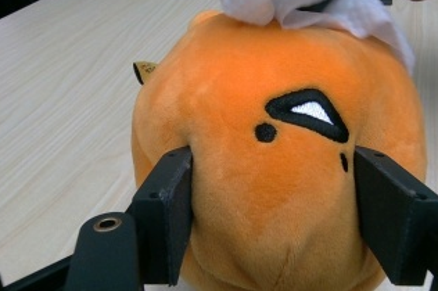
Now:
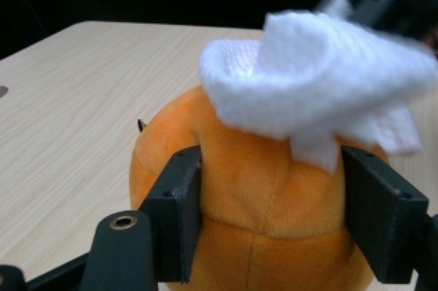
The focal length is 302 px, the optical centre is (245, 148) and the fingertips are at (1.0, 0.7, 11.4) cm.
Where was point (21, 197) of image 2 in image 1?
[8, 159]
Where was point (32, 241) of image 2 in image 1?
[20, 202]
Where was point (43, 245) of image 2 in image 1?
[31, 206]
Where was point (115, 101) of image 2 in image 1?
[106, 62]
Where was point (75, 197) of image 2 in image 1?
[65, 157]
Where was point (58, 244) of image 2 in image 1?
[47, 204]
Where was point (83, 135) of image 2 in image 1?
[73, 96]
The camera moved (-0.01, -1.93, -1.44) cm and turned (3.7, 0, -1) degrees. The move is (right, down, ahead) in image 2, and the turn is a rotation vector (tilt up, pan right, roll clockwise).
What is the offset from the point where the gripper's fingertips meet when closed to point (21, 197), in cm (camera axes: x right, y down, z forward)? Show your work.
In image 1: (8, 159)
Lens distortion: small
With the camera's turn undone = (8, 159) rotated by (-3.7, 0, 1) degrees = (7, 174)
Parallax in y = 174 - 197 = -23 px
Pixels from centre = 174 - 148 = 26 px
Depth = (focal length * move down - pixels from centre * move ahead) / parallax = (302 * (-1.93) - 26 * (-1.44)) / (-23) = (-582.86 - (-37.44)) / (-23) = -545.42 / (-23) = 23.7 cm
Right of the camera ~ -17.8 cm
Down from the camera ~ 3.9 cm
From the fingertips = (right, down, depth) - fingertips = (-17.8, 3.9, 23.7) - (1.0, 0.7, 11.4) = (-18.8, 3.2, 12.3) cm
Between the fingers? no
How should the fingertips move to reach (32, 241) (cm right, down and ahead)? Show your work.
In image 1: (20, 202)
Lens distortion: small
With the camera's turn undone = (20, 202) rotated by (-3.7, 0, 1) degrees = (16, 218)
Parallax in y = 218 - 241 = -23 px
Pixels from centre = 218 - 148 = 70 px
Depth = (focal length * move down - pixels from centre * move ahead) / parallax = (302 * (-1.93) - 70 * (-1.44)) / (-23) = (-582.86 - (-100.8)) / (-23) = -482.06 / (-23) = 21.0 cm
Right of the camera ~ -15.0 cm
Down from the camera ~ 6.6 cm
From the fingertips = (right, down, depth) - fingertips = (-15.0, 6.6, 21.0) - (1.0, 0.7, 11.4) = (-16.0, 5.9, 9.6) cm
Between the fingers? no
